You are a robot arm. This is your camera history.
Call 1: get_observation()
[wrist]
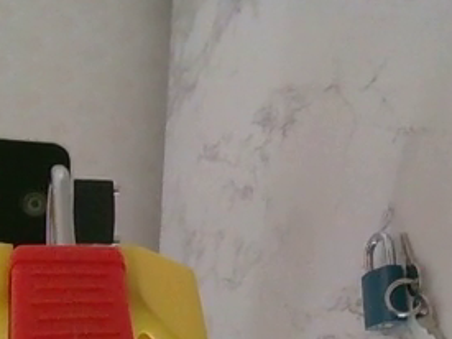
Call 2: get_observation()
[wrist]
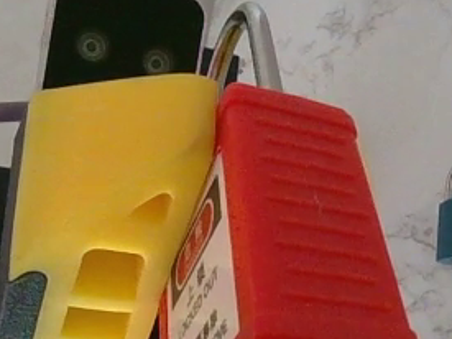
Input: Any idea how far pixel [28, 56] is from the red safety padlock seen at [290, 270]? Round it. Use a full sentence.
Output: The Euclidean distance from pixel [28, 56] to the red safety padlock seen at [290, 270] measures 71 cm.
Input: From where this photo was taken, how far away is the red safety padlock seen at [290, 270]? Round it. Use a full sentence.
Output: By my estimate, the red safety padlock seen at [290, 270] is 7 cm from the camera.
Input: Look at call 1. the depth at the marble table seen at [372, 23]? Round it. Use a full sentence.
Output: In camera coordinates, the marble table seen at [372, 23] has a depth of 33 cm.
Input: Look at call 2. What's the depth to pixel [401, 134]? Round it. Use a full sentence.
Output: Looking through the camera, pixel [401, 134] is about 32 cm away.
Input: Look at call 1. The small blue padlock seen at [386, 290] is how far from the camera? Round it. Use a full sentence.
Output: The scene depth at the small blue padlock seen at [386, 290] is 27 cm.
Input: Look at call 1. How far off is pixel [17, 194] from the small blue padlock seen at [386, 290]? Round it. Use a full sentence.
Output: The distance of the small blue padlock seen at [386, 290] from pixel [17, 194] is about 15 cm.
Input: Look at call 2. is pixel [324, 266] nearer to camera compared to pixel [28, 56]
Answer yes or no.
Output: Yes
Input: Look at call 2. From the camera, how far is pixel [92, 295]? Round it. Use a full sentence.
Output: The scene depth at pixel [92, 295] is 10 cm.
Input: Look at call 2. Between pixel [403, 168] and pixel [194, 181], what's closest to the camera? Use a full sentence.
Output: Comparing how far pixel [403, 168] and pixel [194, 181] are from the camera, the nearer is pixel [194, 181].
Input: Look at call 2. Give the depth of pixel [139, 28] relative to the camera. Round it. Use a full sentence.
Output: The distance from the camera to pixel [139, 28] comes out to 18 cm.
